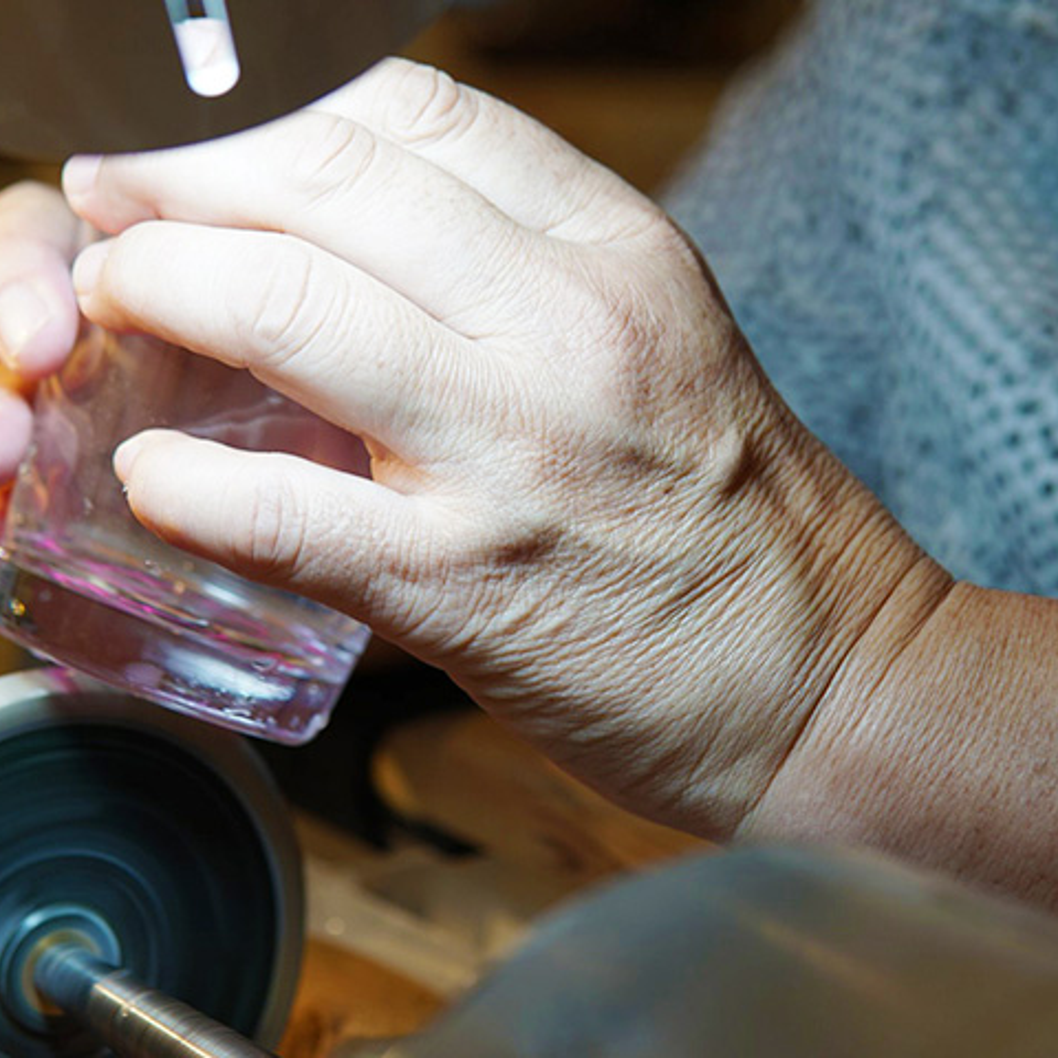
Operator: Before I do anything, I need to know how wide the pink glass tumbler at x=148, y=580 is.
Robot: 6.9 cm
